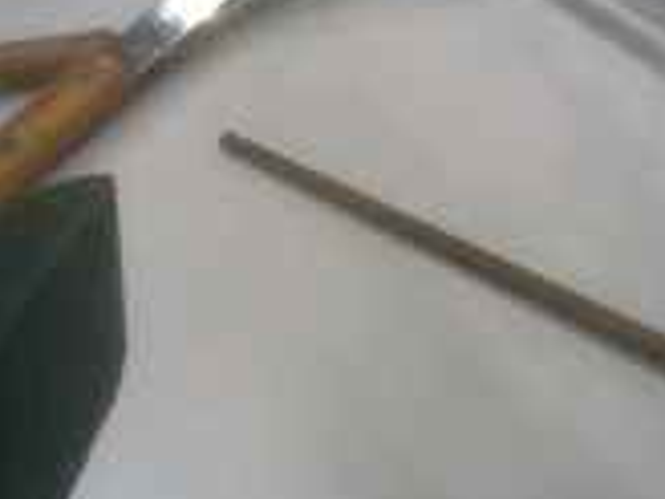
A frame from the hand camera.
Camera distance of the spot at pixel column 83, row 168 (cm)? 22.8
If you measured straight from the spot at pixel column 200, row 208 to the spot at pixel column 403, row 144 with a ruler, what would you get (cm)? 5.3
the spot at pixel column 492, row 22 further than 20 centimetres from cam Yep.
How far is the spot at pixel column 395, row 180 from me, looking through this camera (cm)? 21.5
